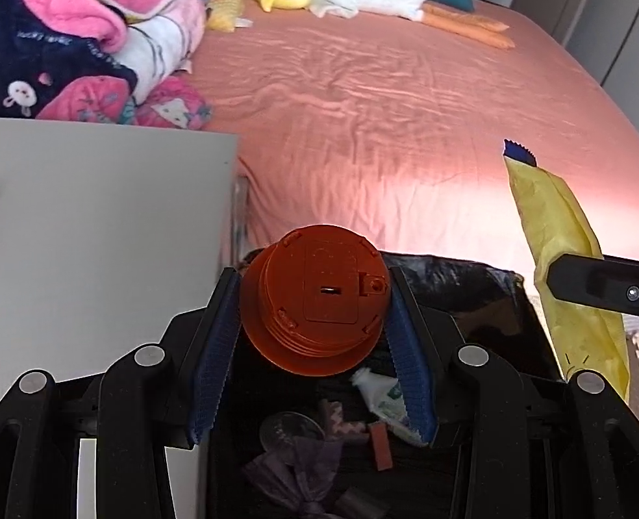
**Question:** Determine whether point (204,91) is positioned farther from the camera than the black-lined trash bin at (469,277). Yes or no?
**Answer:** Yes

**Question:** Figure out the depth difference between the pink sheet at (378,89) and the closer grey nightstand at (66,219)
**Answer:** 0.705 m

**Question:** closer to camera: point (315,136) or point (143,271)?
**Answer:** Point (143,271)

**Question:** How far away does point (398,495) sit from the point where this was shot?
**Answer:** 0.446 m

